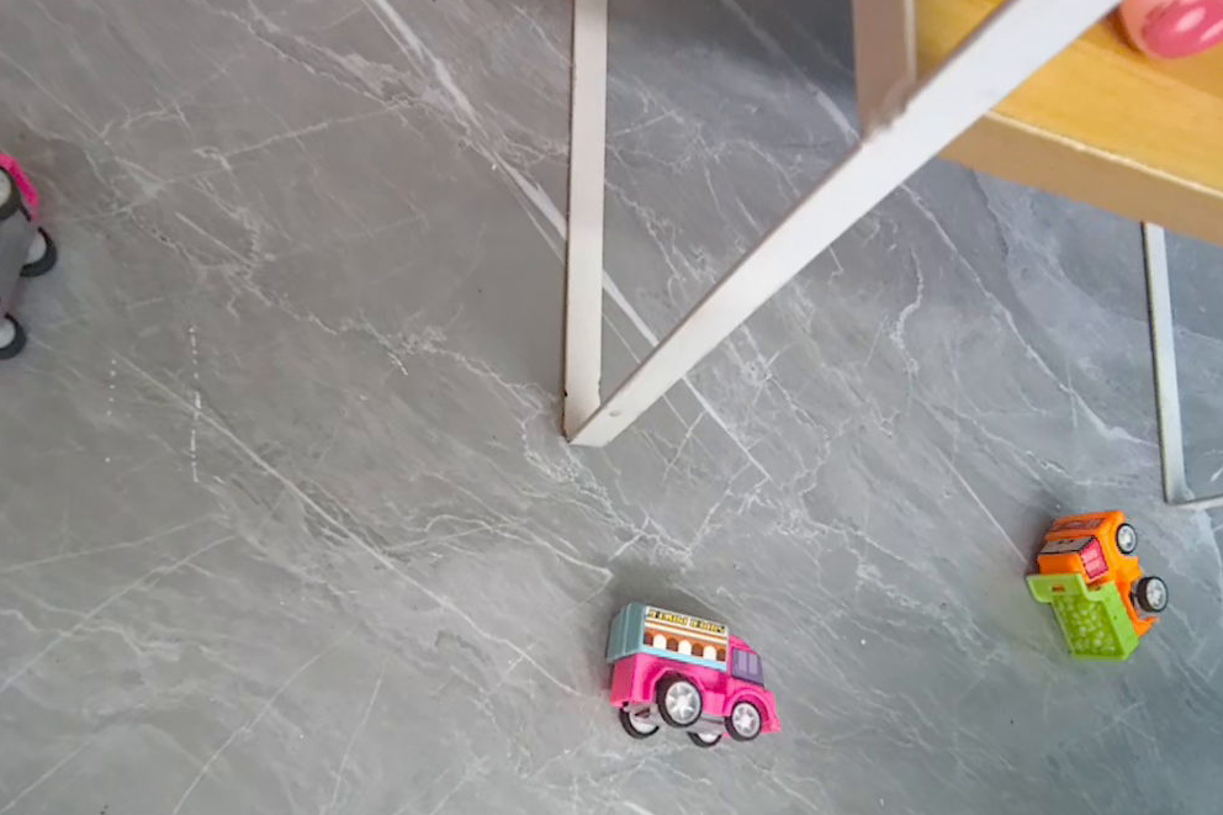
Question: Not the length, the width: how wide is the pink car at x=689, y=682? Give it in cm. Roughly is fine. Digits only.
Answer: 3

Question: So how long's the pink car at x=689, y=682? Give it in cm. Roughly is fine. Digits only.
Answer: 5

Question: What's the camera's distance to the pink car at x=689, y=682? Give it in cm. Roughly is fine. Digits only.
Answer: 24

